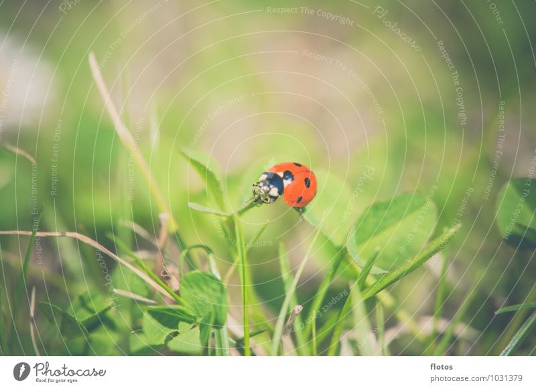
Can you tell how far the ladybug shell at (296, 183) is from the camera, in centimeters?

7.5 cm

